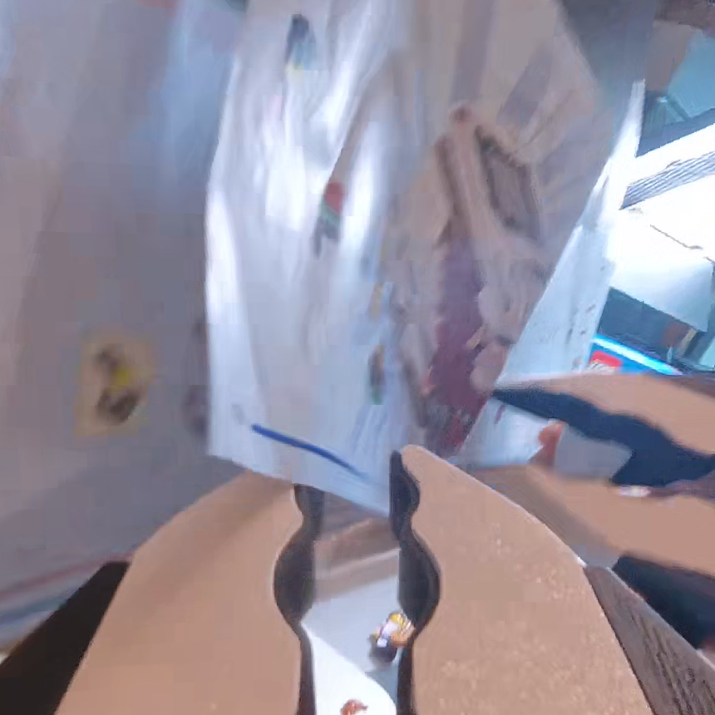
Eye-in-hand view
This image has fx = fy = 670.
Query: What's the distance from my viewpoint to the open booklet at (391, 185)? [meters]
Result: It's 0.182 m away.
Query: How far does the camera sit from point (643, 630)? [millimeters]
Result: The camera is 79 mm from point (643, 630).
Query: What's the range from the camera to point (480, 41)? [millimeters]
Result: 222 mm from the camera.
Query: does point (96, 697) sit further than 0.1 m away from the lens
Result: No.
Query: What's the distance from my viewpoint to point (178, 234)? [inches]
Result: It's 5.7 in away.
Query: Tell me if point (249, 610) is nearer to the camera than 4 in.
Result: Yes.
